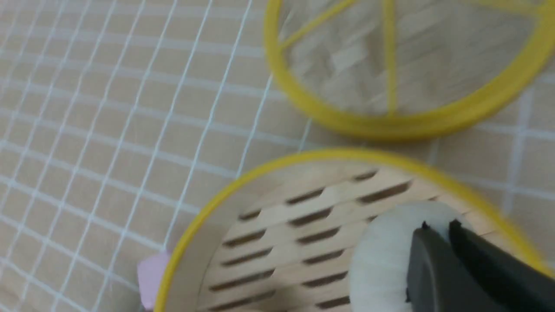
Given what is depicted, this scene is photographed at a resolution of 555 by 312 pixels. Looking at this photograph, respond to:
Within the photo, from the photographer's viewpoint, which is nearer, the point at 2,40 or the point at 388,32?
the point at 388,32

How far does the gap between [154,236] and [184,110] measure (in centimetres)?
13.0

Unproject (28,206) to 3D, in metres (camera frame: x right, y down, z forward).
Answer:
(-0.293, 0.056, 0.463)

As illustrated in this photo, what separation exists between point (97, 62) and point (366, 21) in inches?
13.25

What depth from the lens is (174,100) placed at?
418 millimetres

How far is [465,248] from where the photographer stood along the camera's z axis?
0.339ft

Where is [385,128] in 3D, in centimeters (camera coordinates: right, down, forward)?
(7.7, -2.2, 28.1)

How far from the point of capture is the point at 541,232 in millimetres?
231

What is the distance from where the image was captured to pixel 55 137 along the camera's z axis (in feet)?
1.58

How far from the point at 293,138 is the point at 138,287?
19.7 centimetres

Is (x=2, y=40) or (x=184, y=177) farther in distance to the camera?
(x=2, y=40)

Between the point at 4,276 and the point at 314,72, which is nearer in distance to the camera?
the point at 314,72

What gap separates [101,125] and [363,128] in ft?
1.03

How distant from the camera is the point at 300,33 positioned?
0.34 meters

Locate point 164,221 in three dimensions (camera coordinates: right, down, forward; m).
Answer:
(-0.107, 0.059, 0.374)

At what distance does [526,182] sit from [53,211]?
45.2cm

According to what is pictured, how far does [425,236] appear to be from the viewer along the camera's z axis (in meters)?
0.11

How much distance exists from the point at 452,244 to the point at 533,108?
191mm

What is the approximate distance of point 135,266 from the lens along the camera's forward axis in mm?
370

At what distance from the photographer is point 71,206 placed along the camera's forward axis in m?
0.43

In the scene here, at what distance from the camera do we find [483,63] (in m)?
0.27

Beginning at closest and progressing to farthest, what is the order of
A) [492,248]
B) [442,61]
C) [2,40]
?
[492,248] < [442,61] < [2,40]

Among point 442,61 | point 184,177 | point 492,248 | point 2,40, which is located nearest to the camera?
point 492,248
